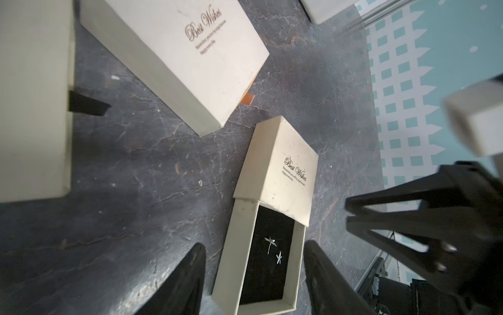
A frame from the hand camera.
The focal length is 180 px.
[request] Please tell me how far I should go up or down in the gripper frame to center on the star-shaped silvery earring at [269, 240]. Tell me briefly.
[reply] The gripper should go 0.062 meters down.
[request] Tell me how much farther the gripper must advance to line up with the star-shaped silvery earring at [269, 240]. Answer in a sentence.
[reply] The along-axis distance from the fingertips to the star-shaped silvery earring at [269, 240] works out to 0.057 meters.
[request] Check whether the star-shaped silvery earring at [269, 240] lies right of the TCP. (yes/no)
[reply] Yes.
